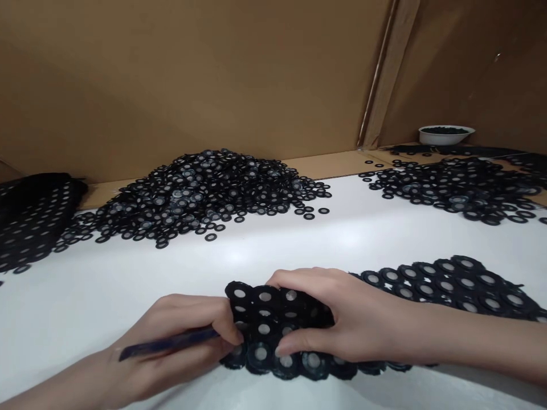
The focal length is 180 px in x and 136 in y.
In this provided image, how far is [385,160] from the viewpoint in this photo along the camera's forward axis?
1.532ft

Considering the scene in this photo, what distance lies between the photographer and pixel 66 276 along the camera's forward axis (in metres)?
0.601

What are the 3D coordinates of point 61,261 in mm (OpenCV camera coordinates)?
(-732, 261, 611)

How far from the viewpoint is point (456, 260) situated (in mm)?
213

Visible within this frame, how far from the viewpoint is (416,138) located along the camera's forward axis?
0.571 m

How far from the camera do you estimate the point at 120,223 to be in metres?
0.334

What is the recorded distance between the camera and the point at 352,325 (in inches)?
4.95

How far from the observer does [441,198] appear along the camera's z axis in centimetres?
30.8

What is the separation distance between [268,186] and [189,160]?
0.186m

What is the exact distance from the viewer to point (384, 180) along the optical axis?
37.8 cm

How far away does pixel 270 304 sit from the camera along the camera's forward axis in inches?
6.17

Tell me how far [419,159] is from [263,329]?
0.549 metres

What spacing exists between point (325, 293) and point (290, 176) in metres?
0.314

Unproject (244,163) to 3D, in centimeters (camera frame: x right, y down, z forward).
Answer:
(-6.5, -12.3, 40.2)

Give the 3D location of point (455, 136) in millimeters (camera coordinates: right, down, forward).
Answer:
(475, -236, 480)
